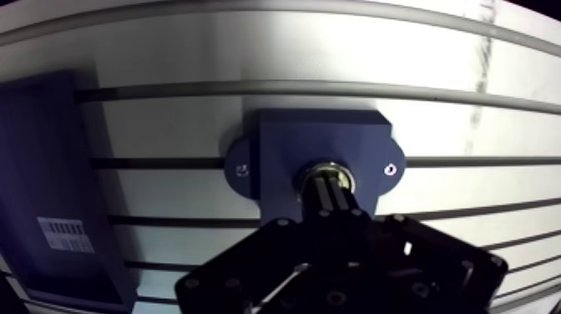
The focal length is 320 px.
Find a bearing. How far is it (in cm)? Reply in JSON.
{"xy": [348, 173], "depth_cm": 17.8}
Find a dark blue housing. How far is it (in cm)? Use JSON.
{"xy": [321, 142], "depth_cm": 17.6}
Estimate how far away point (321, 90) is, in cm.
19.0
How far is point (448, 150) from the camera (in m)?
0.21
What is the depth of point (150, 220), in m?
0.23
